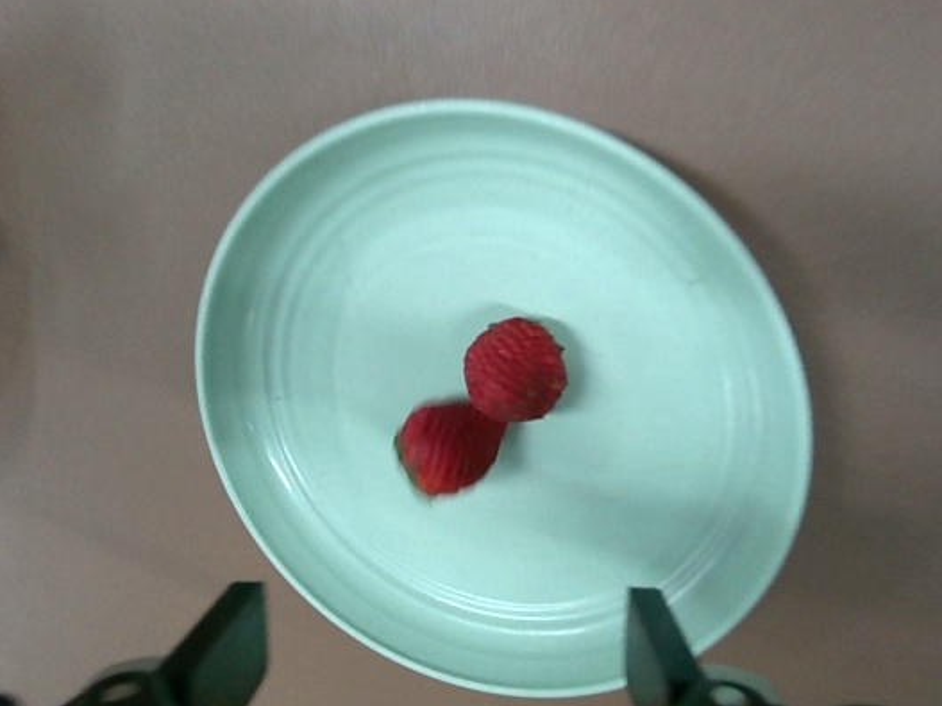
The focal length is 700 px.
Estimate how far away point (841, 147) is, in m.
0.181
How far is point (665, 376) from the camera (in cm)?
20.8
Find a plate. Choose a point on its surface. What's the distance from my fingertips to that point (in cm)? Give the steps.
Where the fingertips would meet: at (446, 634), depth ≈ 16.4 cm
Plate: at (717, 546), depth ≈ 21.4 cm
Ahead = object depth - fingertip depth = 21.4 - 16.4 = 5.0 cm
Right of the fingertips ≈ 8.1 cm
Down from the fingertips ≈ -0.8 cm
Distance = √(ahead² + right² + down²) = √(5.0² + 8.1² + (-0.8)²) = 9.6 cm
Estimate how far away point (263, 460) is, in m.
0.255
